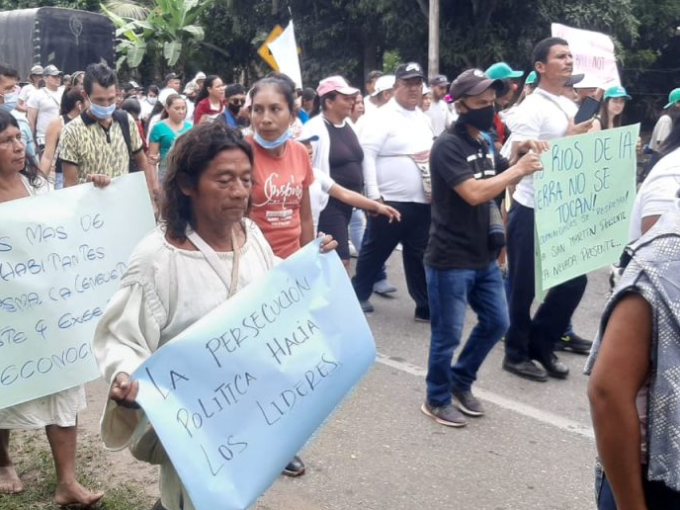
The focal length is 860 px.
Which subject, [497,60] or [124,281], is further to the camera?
[497,60]

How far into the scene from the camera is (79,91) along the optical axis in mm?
7320

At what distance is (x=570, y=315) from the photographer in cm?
533

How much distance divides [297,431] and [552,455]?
2.17 metres

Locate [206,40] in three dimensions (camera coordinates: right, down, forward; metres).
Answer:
(-3.91, -6.26, 25.14)

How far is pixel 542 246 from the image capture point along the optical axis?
4.76m

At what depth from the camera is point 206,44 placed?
24850 mm

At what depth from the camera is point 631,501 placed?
1.85 m

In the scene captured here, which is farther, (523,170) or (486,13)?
(486,13)

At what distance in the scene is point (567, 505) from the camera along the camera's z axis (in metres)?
3.72

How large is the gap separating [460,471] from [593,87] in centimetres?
350

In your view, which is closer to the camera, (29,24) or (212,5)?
(29,24)

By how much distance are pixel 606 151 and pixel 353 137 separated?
231 cm

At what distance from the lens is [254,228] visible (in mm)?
2786

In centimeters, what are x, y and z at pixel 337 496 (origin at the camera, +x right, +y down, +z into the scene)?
(-1, 109, 381)

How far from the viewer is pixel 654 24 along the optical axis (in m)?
20.4

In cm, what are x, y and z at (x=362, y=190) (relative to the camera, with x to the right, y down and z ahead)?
(18, -51, 687)

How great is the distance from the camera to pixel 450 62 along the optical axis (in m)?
17.8

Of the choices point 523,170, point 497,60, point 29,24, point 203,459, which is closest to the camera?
point 203,459

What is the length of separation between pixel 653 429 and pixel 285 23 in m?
20.6

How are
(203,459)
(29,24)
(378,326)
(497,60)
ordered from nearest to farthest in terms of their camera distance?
(203,459) → (378,326) → (497,60) → (29,24)

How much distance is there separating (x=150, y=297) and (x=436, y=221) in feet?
7.78

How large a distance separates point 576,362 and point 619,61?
13.7 meters
